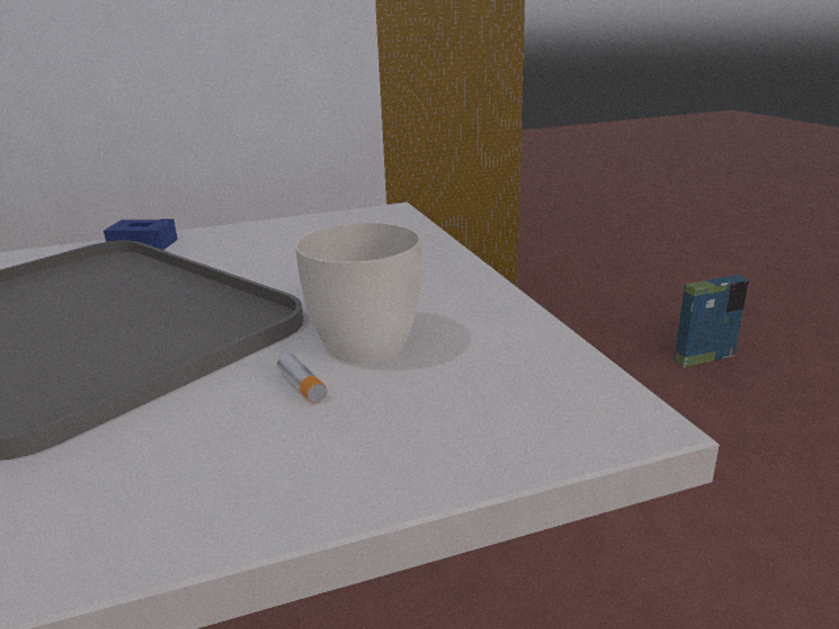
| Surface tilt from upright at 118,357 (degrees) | 90 |
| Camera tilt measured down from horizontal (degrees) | 25 |
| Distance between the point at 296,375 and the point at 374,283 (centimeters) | 7.8 |
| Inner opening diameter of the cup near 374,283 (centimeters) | 8.3 |
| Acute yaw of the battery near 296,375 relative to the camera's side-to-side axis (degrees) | 57 |
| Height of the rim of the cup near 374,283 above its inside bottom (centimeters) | 7.3 |
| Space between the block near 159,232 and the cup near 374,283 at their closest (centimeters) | 28.8 |
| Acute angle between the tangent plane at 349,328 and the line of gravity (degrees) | 12 |
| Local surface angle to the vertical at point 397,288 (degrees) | 4 |
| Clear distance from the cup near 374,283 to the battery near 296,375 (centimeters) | 2.3 |
